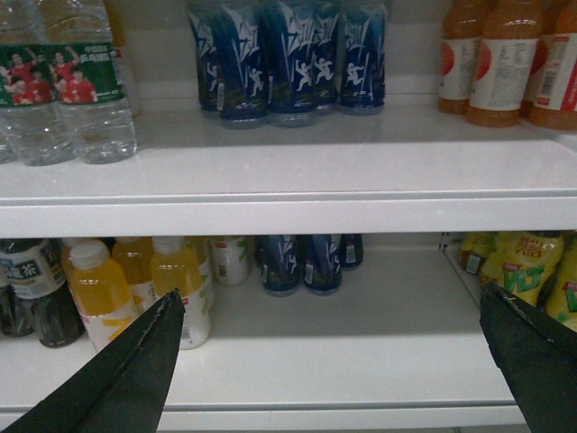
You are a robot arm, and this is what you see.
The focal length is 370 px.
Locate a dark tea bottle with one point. (32, 290)
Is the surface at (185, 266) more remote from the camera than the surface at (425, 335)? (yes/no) No.
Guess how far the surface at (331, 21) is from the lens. The range from the camera to the surface at (331, 21) is 489 mm.
